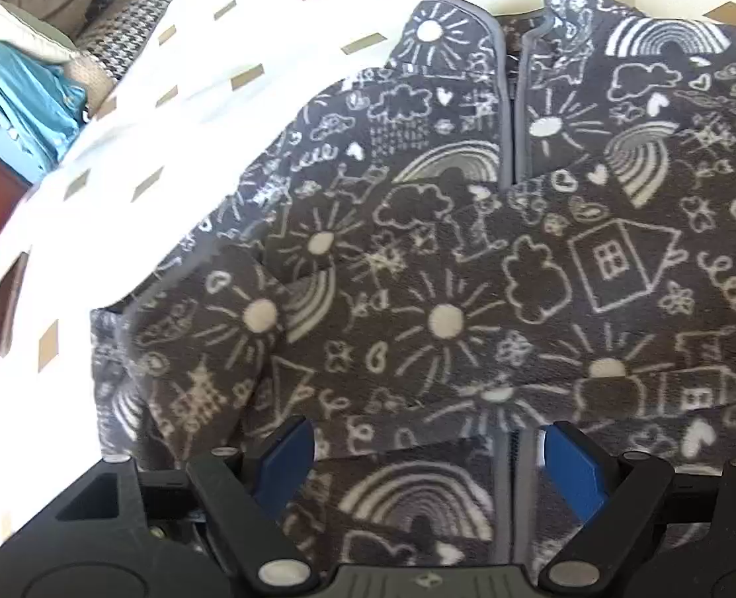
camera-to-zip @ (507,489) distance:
17 cm.
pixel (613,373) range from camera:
18 cm.
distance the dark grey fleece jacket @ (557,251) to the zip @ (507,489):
11 cm.
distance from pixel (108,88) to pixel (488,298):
83 cm.
